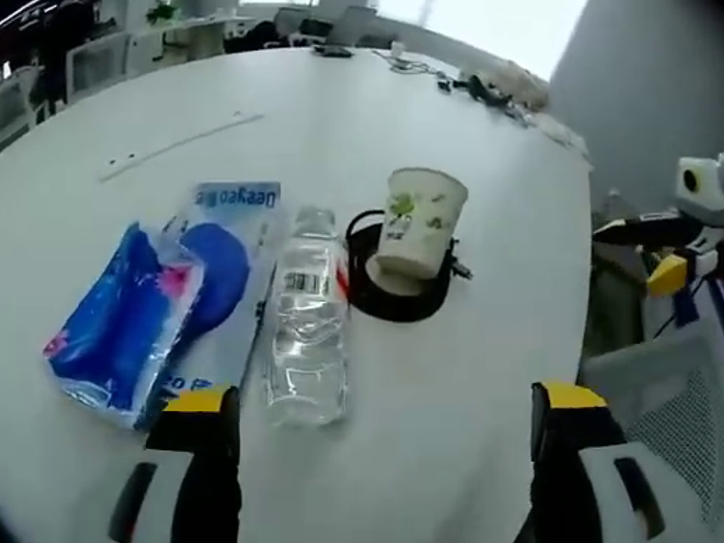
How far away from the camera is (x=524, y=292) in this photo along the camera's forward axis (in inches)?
11.52

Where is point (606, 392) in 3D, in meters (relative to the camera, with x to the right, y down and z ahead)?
(0.222, 0.114, 0.186)

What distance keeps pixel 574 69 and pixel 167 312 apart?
2.316 metres

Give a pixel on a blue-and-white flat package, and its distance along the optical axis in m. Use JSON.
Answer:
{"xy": [233, 275], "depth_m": 0.219}

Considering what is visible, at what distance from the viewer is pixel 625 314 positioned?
4.133 ft

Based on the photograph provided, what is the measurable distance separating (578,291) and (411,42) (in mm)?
2500

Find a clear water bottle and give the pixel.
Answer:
(309,331)

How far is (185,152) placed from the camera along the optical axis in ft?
1.091

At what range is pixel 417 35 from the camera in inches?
72.46

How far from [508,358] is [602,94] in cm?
213.3

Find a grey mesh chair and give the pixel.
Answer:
[678, 423]

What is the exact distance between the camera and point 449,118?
2.051 ft

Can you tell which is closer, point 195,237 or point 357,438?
point 357,438

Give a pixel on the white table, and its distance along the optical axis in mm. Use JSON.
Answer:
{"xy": [460, 479], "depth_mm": 162}

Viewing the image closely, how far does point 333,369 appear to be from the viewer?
174 millimetres

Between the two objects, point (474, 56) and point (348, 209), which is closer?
point (348, 209)

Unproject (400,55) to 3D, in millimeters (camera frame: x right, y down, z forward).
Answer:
(176, -1054, 1163)

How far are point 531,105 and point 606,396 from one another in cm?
141.5

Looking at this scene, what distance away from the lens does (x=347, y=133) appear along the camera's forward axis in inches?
17.35

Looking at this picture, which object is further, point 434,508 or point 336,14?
point 336,14

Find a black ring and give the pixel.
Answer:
[390,300]

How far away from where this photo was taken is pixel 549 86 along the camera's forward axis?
1.433m

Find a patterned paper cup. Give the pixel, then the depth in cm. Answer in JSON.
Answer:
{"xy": [420, 219], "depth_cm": 22.9}
